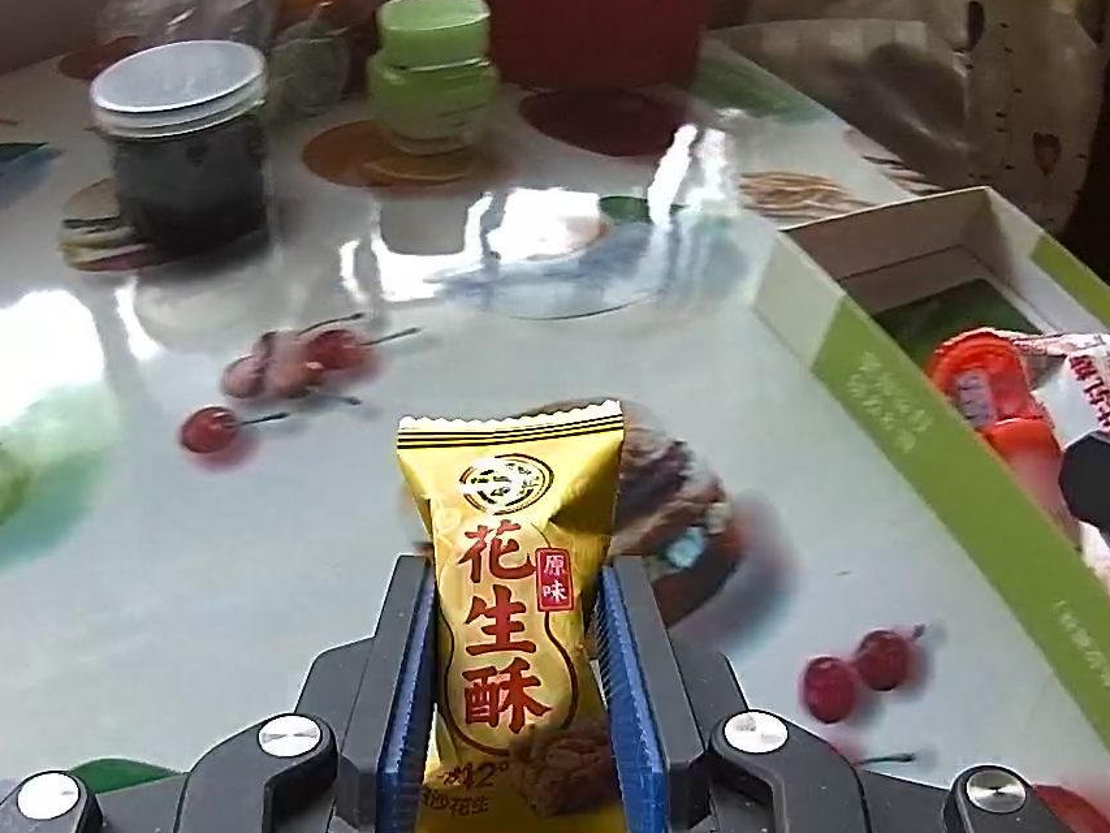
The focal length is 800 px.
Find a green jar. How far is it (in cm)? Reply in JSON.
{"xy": [432, 70], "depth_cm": 33.5}
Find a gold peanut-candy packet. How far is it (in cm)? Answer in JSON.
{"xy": [513, 624], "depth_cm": 10.9}
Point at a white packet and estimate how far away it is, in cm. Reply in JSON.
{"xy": [1101, 392], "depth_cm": 13.6}
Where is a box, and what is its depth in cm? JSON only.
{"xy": [971, 493], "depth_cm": 21.9}
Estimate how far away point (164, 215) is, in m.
0.293
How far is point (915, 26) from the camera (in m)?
0.617
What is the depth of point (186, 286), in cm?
28.2
